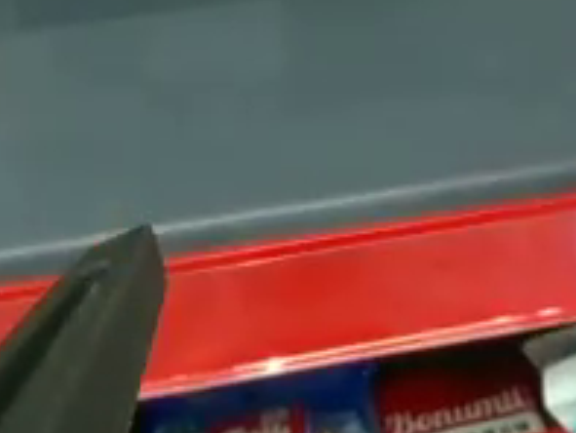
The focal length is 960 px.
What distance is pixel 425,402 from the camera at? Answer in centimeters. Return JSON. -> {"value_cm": 71.3}
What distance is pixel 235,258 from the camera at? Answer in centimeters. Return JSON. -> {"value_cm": 28.1}
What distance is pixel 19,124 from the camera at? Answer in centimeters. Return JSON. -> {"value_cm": 34.5}
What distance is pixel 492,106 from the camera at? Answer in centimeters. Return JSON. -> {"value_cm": 31.4}
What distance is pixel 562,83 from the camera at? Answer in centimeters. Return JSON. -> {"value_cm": 32.0}
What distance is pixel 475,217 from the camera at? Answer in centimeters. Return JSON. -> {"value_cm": 27.8}
